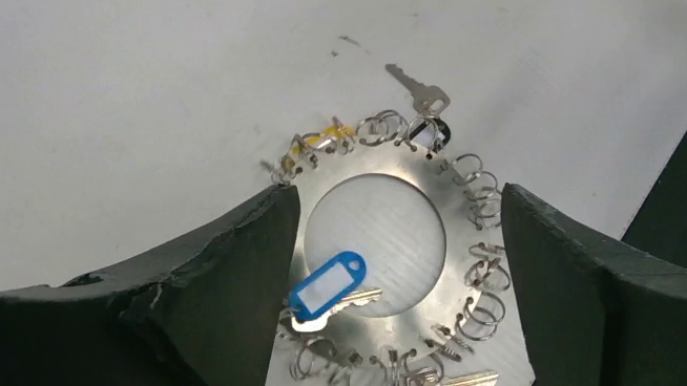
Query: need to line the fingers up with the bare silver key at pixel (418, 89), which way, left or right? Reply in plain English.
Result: With respect to the fingers, the bare silver key at pixel (418, 89) is located on the right.
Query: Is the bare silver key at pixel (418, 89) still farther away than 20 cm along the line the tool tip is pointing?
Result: no
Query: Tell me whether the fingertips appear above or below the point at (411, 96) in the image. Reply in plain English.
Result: In the image, the fingertips are below the point at (411, 96).
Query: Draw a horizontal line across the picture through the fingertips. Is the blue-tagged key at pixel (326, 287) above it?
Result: No.
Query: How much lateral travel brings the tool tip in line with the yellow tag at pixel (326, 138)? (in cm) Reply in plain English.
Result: The side-to-side move that centers the gripper on the yellow tag at pixel (326, 138) is 5.0 cm left.
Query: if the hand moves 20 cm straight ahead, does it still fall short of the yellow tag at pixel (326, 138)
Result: no
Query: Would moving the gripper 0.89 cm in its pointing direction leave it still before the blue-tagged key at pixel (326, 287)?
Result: yes
